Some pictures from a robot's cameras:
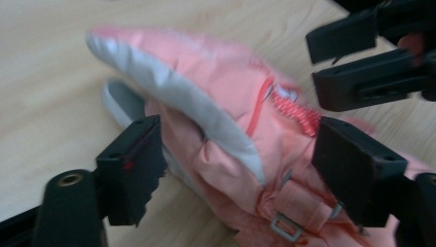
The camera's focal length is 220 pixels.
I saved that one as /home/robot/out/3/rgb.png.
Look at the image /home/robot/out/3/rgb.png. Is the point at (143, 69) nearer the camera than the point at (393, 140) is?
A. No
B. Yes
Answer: B
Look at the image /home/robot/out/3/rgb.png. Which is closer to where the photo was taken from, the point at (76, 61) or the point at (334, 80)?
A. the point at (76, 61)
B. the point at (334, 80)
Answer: B
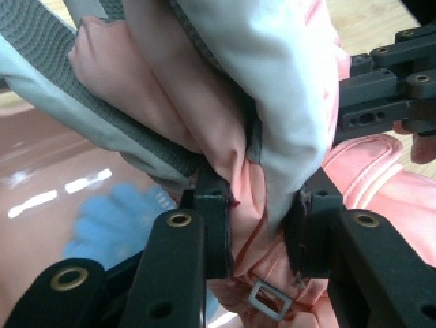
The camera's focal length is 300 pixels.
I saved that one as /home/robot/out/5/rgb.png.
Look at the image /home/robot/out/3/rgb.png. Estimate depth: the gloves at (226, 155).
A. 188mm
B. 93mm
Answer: B
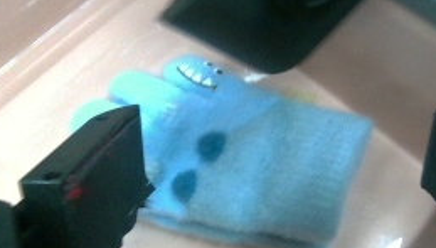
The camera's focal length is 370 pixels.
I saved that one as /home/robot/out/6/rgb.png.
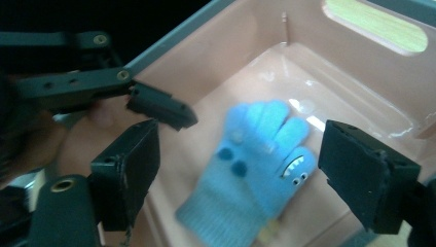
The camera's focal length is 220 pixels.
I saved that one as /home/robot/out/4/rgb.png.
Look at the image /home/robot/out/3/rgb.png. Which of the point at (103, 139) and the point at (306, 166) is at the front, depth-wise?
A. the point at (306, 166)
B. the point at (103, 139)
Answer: A
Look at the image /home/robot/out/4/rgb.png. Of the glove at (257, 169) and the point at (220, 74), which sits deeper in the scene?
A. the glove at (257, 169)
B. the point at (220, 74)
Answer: B
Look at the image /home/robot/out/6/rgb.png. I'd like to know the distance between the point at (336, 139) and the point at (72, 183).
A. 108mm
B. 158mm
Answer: A
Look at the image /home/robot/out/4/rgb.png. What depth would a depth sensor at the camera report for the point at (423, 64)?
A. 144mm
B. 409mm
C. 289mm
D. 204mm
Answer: A
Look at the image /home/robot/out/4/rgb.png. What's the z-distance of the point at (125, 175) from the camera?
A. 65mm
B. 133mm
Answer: A
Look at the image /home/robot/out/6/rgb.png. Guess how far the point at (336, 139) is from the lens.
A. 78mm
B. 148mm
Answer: B
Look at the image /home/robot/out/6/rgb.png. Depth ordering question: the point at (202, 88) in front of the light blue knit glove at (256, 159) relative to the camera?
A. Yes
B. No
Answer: B
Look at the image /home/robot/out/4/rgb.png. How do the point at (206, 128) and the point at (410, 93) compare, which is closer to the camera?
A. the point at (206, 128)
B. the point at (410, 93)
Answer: B
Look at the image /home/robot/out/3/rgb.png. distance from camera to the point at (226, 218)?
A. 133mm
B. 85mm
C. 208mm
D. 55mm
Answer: A
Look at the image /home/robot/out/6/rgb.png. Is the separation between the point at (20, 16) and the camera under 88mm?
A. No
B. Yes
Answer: A
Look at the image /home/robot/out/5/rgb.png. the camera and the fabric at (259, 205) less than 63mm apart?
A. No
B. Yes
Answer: A
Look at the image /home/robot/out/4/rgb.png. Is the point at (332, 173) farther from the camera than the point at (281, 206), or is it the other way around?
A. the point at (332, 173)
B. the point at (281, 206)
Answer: B
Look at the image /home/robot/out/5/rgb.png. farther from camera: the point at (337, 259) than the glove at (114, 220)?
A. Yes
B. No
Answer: B
